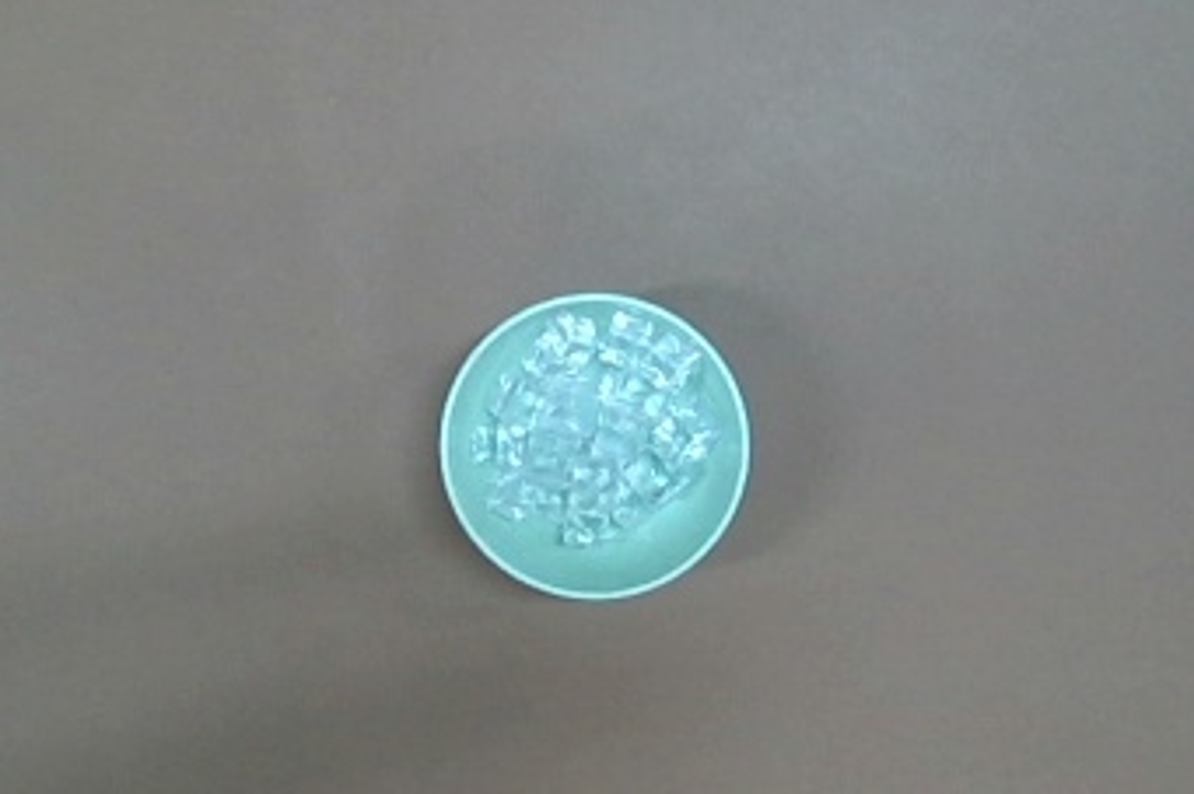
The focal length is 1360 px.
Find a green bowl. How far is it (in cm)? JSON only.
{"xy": [688, 526], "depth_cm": 61.1}
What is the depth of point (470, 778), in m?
0.66
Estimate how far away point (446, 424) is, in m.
0.59
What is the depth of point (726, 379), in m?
0.59
